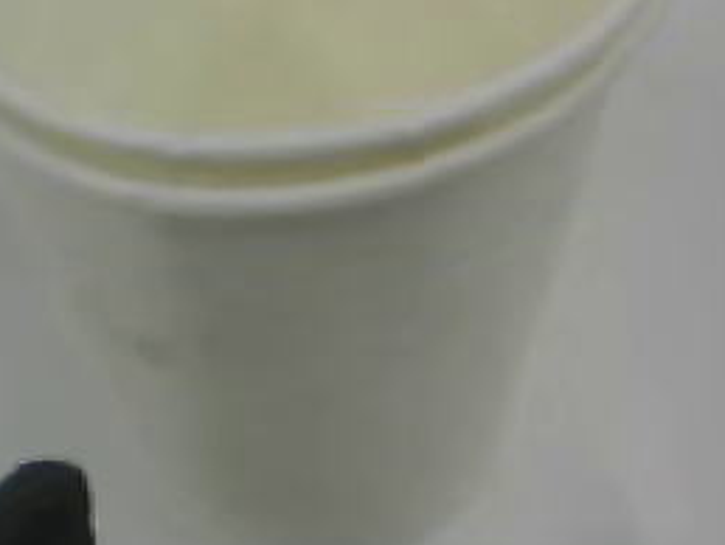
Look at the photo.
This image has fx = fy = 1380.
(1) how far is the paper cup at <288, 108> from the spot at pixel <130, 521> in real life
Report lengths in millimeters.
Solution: 55
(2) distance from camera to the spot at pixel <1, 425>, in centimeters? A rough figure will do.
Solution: 18
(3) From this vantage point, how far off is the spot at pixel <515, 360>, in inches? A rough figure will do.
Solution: 7
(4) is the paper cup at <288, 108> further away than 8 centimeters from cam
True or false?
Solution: True
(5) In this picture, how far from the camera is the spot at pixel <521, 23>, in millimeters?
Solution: 152
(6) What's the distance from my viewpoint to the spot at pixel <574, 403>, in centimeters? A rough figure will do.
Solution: 18
